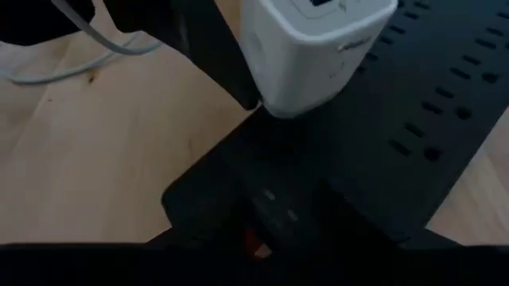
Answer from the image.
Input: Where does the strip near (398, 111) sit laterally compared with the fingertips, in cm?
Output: 5.7 to the right
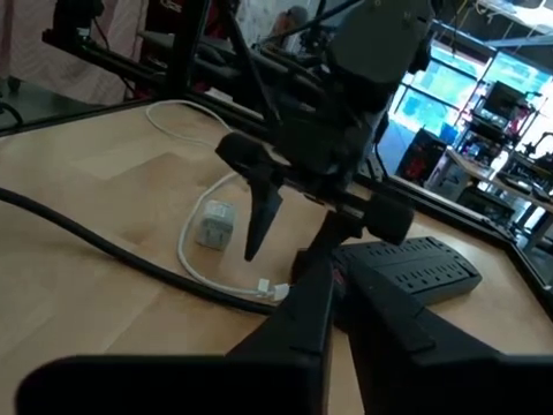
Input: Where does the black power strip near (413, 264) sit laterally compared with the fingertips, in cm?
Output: 12.3 to the right
